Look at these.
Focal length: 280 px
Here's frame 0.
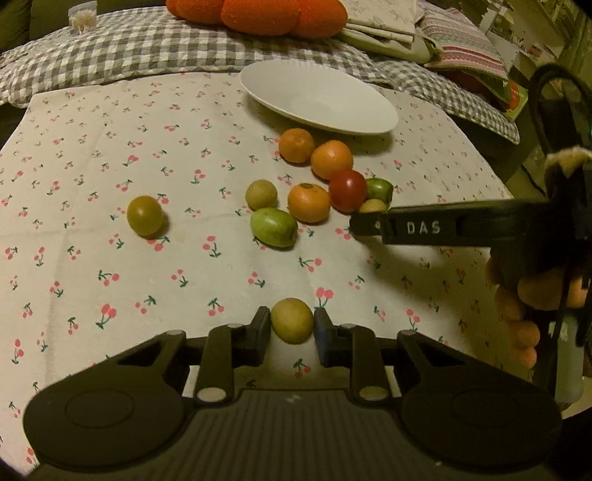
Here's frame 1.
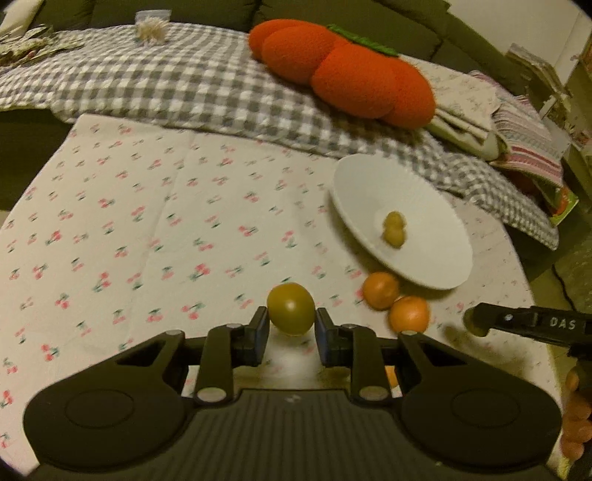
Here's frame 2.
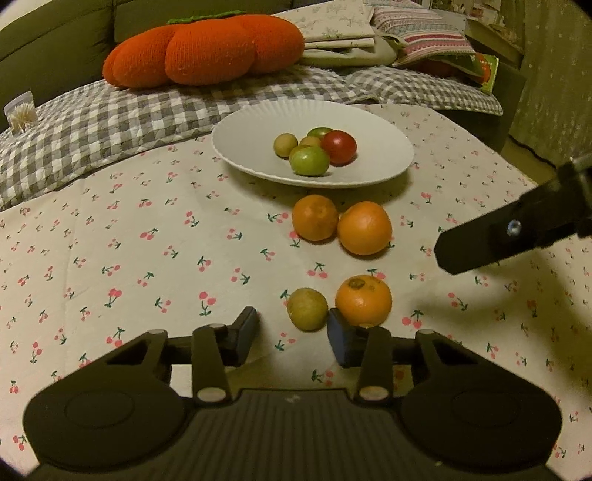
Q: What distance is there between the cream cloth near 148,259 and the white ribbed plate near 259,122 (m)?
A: 0.211 metres
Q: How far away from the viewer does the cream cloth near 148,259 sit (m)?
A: 0.200 metres
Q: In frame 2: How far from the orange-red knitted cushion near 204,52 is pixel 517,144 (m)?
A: 2.326 metres
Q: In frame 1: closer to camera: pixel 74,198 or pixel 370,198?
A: Pixel 74,198
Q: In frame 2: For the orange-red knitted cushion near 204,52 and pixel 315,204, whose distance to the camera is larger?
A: The orange-red knitted cushion near 204,52
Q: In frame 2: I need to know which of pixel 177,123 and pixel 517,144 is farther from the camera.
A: Pixel 517,144
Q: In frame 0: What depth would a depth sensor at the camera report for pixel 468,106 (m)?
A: 0.543 metres
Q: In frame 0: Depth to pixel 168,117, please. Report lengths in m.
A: 0.278 metres
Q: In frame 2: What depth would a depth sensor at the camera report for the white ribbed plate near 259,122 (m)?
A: 0.312 metres
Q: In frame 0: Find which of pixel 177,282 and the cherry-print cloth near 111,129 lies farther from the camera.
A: The cherry-print cloth near 111,129
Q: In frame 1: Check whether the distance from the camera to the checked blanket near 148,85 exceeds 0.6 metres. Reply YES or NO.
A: NO
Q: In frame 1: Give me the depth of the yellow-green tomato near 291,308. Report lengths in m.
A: 0.148 metres
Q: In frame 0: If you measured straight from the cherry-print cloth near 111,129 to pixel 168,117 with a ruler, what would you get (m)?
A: 0.072 metres
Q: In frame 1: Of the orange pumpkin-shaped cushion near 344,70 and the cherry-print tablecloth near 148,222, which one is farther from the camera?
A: The orange pumpkin-shaped cushion
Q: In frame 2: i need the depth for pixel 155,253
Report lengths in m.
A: 0.205 metres
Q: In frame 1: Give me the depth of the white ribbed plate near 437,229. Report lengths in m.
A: 0.350 metres
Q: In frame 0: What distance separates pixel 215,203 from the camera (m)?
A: 0.220 metres
